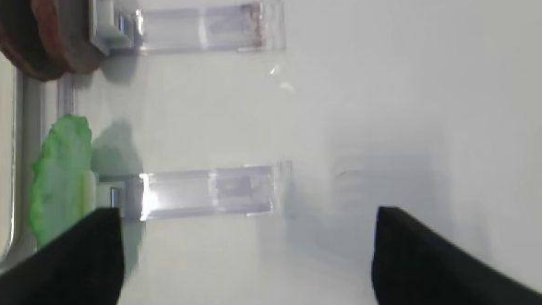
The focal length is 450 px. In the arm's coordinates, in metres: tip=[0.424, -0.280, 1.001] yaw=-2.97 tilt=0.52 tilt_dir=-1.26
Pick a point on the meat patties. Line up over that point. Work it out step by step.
Meat patties: at (39, 6)
Where the gripper would land: (268, 216)
Error right in the picture ≈ -0.131 m
Error up in the picture ≈ 0.122 m
Picture right, in the arm's axes = (cos(yaw), sin(yaw)) = (cos(-2.97), sin(-2.97)) = (-0.985, -0.171)
Picture up, in the arm's axes = (-sin(yaw), cos(yaw)) = (0.171, -0.985)
Move = error right · picture right + error up · picture up = -0.131 · (-0.985, -0.171) + 0.122 · (0.171, -0.985) = (0.150, -0.098) m
Target = tip + move = (0.424, -0.280) + (0.150, -0.098) = (0.574, -0.378) m
Distance to move = √(0.150² + (-0.098)²) = 0.179 m
Lined up already (within 0.02 m)? 0.179 ≥ 0.02, so no
